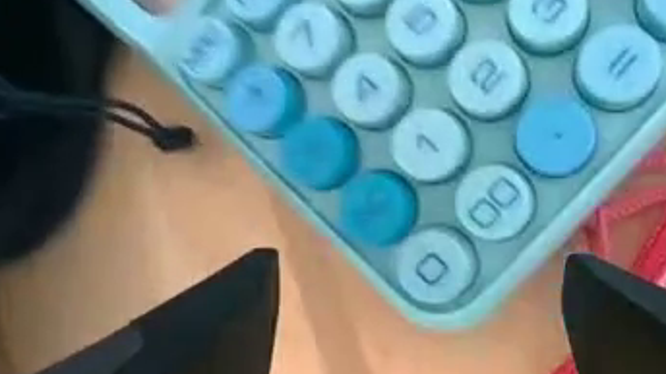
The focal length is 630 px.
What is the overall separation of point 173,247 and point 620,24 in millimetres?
145

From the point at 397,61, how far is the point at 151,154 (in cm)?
9.1

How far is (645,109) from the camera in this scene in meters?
0.139

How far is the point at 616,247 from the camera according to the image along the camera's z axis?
0.525 feet

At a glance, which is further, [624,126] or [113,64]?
[113,64]

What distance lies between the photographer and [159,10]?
19.4 centimetres

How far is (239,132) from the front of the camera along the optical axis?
0.181 meters

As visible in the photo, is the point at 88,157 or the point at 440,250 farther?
the point at 88,157

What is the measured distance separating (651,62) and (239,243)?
0.412ft

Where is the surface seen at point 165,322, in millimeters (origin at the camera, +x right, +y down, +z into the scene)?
(-20, 16, 76)

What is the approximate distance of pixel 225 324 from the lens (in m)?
0.075

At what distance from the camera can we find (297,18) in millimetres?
166

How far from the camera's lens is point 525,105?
5.90 inches

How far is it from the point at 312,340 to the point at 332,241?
37mm

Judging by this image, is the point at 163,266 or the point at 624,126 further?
the point at 163,266

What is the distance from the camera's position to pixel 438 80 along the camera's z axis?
0.516ft

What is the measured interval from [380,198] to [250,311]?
0.261ft

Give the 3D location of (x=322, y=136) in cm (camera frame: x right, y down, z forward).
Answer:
(-0.3, -1.3, 16.4)

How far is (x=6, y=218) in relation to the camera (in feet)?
0.668

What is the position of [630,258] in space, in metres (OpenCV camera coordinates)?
(0.077, 0.019, 0.159)
